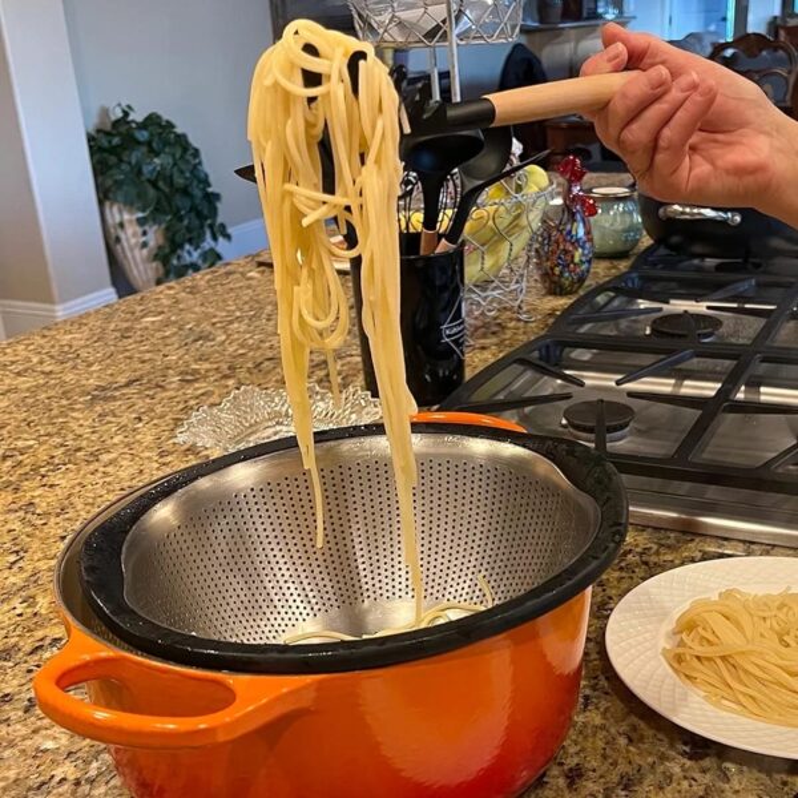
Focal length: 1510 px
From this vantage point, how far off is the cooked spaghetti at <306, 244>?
87.2 centimetres.
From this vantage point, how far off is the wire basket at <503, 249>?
144.5 centimetres.
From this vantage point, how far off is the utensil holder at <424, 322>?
120.6 centimetres.
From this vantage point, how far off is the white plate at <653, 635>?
84.3 centimetres.
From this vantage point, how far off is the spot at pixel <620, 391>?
123.2 centimetres.
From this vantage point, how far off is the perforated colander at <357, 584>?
93.0 centimetres.
